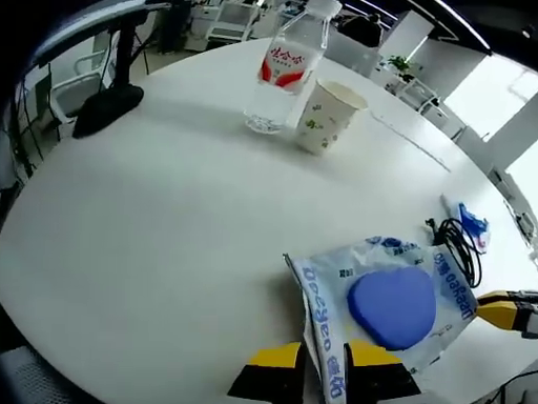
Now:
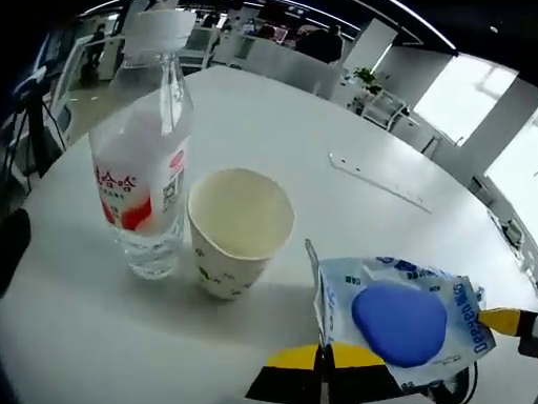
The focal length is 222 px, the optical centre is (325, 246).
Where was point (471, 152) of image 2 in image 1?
[494, 147]
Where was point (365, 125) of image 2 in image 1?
[397, 102]
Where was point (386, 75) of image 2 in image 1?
[419, 65]
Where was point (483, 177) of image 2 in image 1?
[505, 173]
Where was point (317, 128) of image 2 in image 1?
[360, 94]
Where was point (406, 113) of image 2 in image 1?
[436, 103]
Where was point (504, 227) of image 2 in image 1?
[518, 217]
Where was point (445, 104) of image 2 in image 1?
[474, 100]
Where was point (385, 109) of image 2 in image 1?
[416, 97]
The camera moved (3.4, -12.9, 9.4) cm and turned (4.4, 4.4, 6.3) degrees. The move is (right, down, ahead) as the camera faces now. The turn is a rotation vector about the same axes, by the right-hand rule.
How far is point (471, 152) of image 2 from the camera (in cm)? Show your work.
In image 1: (494, 147)
Lens distortion: too large to triangulate
Depth by eye ~ 231.8 cm
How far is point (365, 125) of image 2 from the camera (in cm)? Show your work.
In image 1: (397, 102)
Lens distortion: too large to triangulate
Depth by eye ~ 75.9 cm
